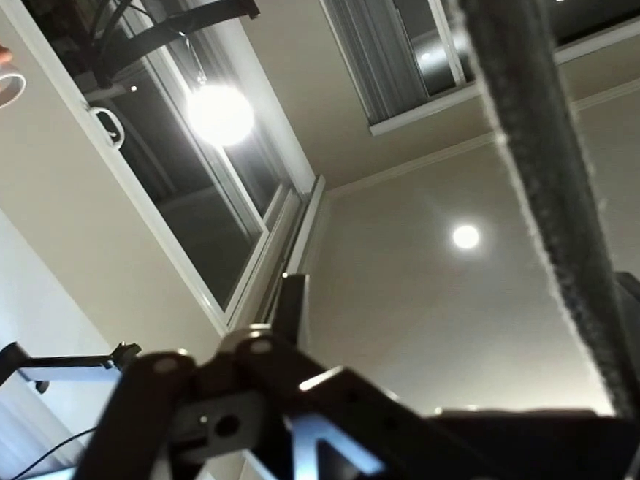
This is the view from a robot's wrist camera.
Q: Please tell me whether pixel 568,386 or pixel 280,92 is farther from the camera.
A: pixel 280,92
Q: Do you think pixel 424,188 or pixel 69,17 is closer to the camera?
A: pixel 69,17
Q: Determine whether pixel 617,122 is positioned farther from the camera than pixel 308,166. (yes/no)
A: no
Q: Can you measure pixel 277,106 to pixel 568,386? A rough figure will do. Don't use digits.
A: two hundred sixty centimetres
